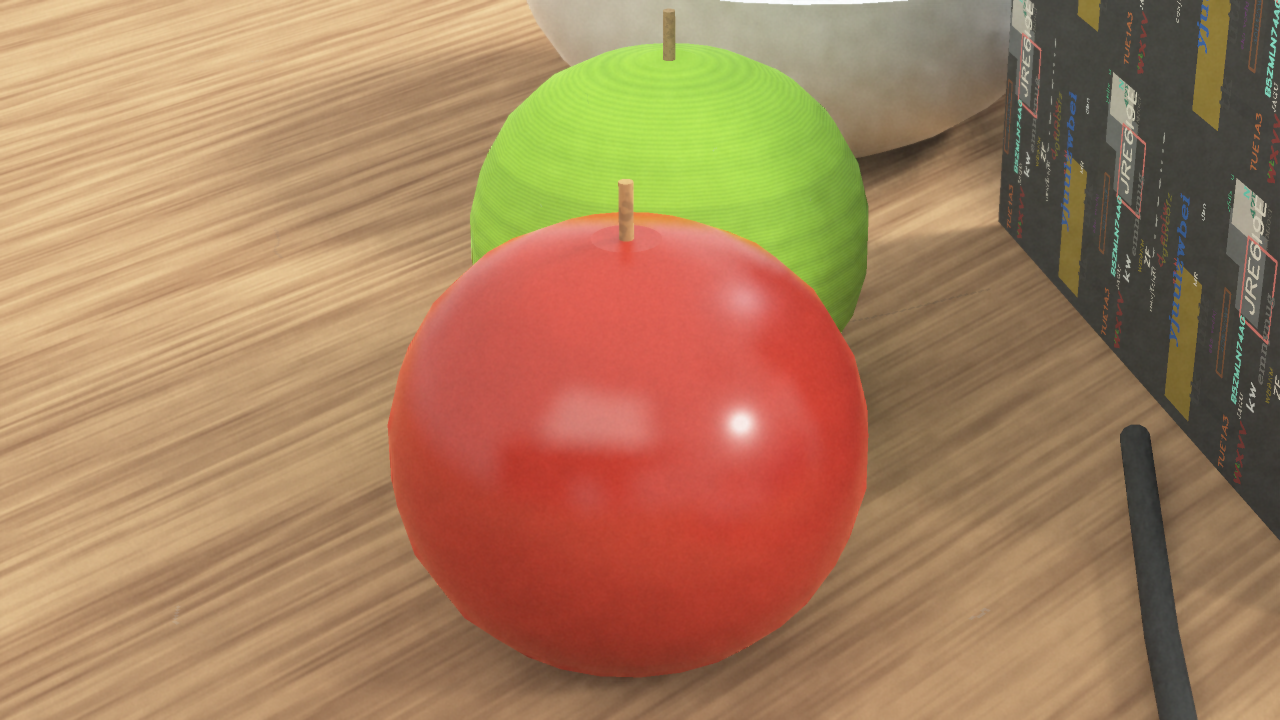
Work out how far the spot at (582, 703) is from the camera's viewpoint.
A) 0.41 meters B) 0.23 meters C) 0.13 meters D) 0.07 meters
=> A
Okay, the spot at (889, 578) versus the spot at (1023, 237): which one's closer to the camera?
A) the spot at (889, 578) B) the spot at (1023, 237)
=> A
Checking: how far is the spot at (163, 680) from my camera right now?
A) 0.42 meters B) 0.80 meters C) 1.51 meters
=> A
